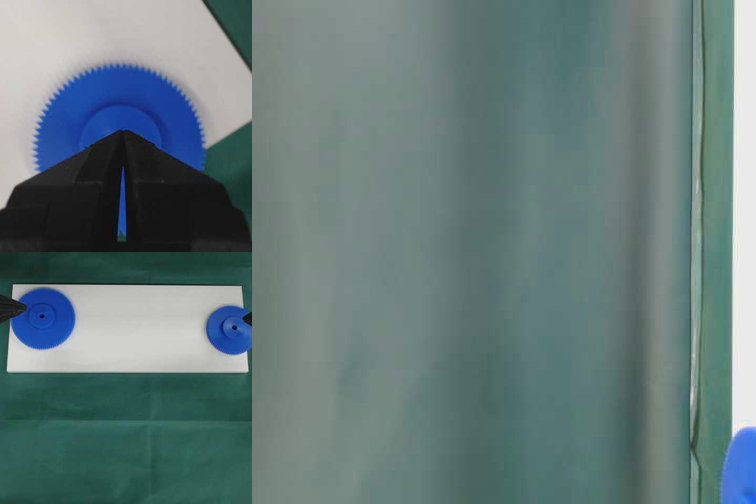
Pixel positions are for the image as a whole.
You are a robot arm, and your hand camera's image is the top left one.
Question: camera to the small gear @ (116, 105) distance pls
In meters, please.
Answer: 0.259 meters

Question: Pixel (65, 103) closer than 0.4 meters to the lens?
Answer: Yes

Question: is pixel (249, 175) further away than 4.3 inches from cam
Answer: Yes

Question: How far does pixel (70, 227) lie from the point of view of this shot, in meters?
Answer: 0.067 meters

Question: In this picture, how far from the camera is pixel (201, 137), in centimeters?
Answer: 25.3 centimeters

